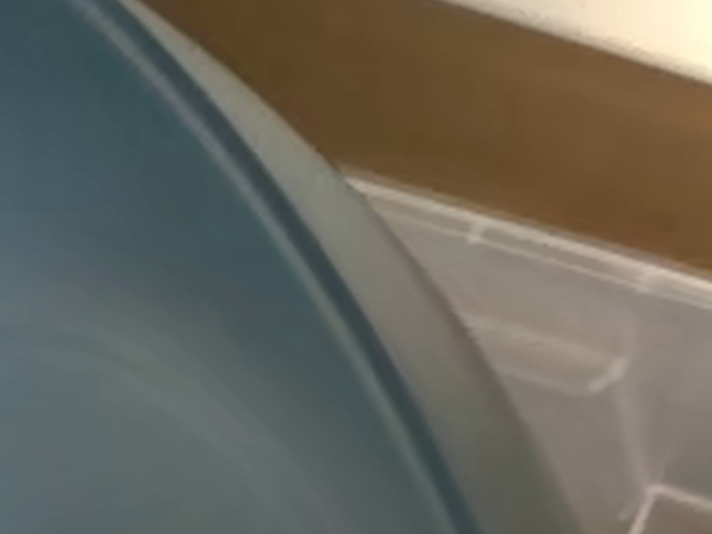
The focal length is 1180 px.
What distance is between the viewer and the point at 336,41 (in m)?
0.573

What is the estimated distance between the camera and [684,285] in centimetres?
31.1

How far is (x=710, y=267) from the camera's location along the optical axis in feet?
1.523

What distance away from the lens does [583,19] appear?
1.739ft

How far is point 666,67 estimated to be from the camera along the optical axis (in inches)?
20.55

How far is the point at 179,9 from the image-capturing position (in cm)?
60.4
